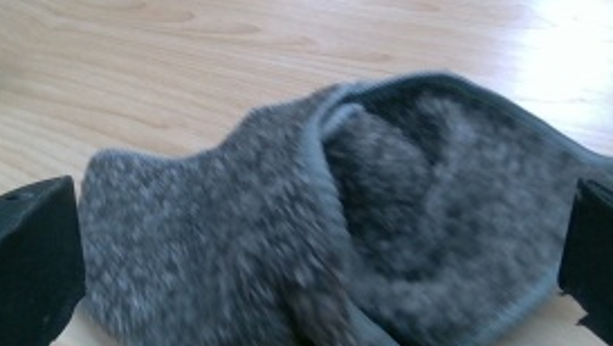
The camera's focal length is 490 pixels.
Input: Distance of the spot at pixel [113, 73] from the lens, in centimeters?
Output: approx. 28 centimetres
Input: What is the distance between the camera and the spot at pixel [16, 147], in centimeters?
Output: approx. 25 centimetres
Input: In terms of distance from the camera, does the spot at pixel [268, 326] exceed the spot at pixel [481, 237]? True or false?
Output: false
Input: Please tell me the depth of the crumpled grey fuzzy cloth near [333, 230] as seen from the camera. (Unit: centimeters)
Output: approx. 14 centimetres
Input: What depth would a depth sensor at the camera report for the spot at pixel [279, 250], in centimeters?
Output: approx. 14 centimetres
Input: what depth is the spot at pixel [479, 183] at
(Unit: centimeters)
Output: approx. 18 centimetres
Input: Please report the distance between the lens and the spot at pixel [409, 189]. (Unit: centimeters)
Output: approx. 17 centimetres
